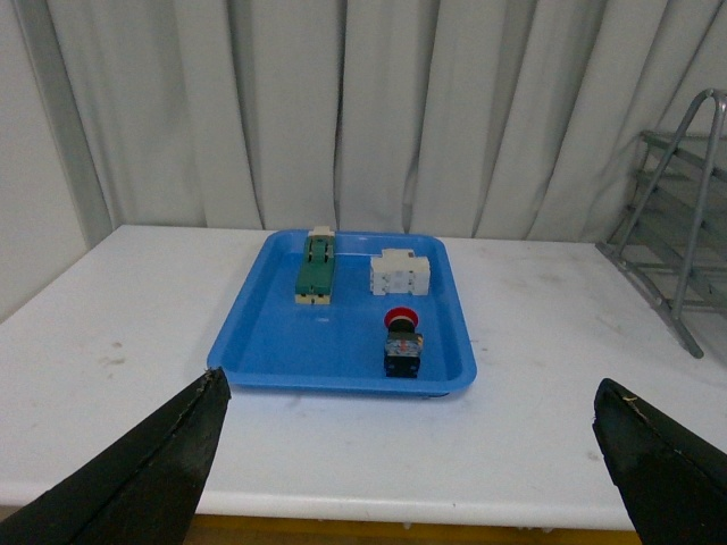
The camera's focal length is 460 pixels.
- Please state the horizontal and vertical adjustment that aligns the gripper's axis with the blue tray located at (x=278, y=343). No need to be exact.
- left 10 centimeters, down 25 centimeters
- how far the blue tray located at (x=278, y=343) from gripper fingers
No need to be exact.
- 43 centimeters
